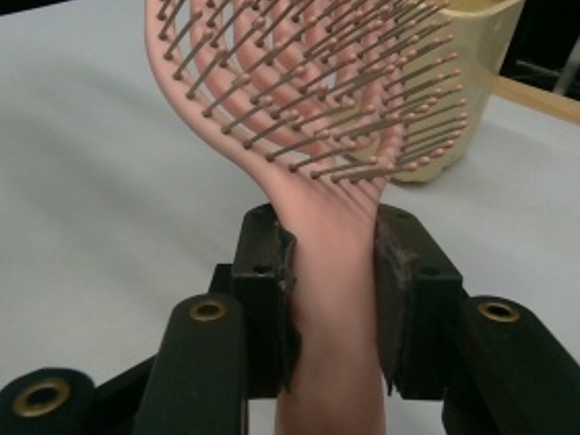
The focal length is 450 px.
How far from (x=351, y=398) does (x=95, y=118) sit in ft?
1.02

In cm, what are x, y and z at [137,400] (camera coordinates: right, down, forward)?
(-2.3, 2.8, 6.7)

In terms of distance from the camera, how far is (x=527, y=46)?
63.97 inches

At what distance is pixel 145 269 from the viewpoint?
0.746 ft

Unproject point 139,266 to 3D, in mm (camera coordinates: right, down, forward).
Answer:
(-77, 25, 228)

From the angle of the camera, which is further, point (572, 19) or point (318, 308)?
point (572, 19)

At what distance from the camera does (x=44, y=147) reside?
0.30m

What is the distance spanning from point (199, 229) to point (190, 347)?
0.19 metres

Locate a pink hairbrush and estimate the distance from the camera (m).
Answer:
(310, 85), 0.084 m

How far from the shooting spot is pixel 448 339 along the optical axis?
2.89 inches

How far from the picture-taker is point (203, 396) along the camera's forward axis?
5.3cm

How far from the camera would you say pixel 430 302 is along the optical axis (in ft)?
0.24

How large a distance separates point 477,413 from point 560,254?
8.82 inches

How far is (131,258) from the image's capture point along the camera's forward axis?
9.11 inches

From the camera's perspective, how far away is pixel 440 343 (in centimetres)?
7.6

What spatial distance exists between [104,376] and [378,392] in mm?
137

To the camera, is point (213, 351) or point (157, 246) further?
point (157, 246)

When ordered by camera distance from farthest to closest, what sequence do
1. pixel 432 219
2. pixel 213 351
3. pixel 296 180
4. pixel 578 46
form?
pixel 578 46 > pixel 432 219 > pixel 296 180 > pixel 213 351
